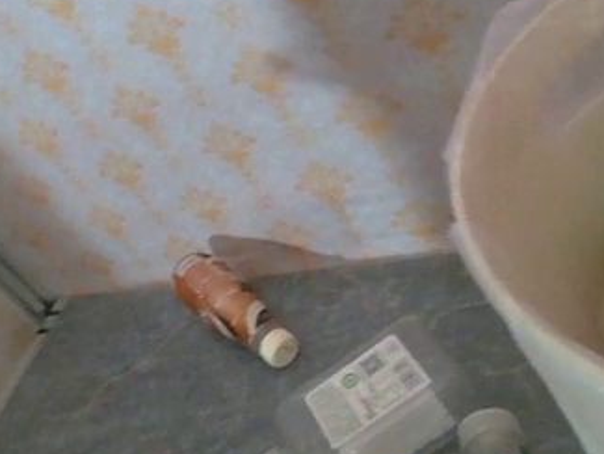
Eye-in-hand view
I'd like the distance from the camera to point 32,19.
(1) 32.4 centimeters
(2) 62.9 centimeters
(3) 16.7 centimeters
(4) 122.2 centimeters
2
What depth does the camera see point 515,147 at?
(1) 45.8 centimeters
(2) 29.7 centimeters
2
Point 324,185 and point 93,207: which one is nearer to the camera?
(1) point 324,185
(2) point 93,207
1
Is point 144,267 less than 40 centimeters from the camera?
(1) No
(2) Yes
1
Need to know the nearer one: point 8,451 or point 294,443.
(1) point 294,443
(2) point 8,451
1
